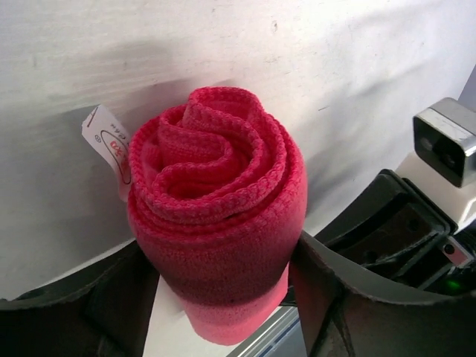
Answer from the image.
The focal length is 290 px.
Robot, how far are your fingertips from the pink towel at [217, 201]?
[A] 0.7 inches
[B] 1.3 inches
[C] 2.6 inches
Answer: [C]
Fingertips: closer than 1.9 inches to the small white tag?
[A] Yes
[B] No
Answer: [B]
